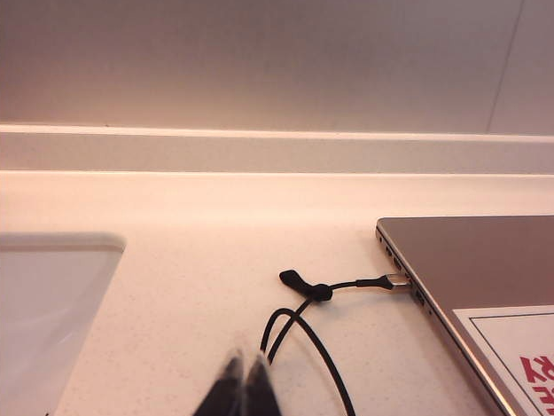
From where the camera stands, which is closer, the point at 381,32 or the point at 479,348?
the point at 479,348

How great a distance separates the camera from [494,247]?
0.335m

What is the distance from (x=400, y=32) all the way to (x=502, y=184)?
9.39 inches

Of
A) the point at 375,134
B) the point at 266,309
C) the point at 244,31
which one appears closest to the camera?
the point at 266,309

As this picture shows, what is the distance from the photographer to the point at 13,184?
464 millimetres

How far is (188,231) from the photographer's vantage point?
1.259ft

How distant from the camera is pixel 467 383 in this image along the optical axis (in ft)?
0.762

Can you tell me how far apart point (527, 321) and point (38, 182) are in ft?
1.628

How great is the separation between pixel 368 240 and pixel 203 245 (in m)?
0.154

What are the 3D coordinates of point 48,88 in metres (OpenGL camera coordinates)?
(-0.260, 0.136, -0.466)

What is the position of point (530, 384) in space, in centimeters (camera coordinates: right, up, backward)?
(13.3, -9.3, -20.9)

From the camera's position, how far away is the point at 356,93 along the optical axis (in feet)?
1.649

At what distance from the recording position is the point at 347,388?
0.229 metres

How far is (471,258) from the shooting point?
0.319 metres

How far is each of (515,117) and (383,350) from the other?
1.426 feet

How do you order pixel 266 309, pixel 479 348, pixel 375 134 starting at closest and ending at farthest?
1. pixel 479 348
2. pixel 266 309
3. pixel 375 134

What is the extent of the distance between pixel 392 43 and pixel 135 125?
32.4 centimetres

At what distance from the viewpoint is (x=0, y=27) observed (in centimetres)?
43.3

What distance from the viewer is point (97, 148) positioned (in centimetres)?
48.8

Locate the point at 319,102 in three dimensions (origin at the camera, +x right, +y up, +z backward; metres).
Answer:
(0.053, 0.132, -0.503)

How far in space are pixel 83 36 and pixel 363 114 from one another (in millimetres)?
336

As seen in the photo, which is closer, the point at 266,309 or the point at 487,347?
the point at 487,347
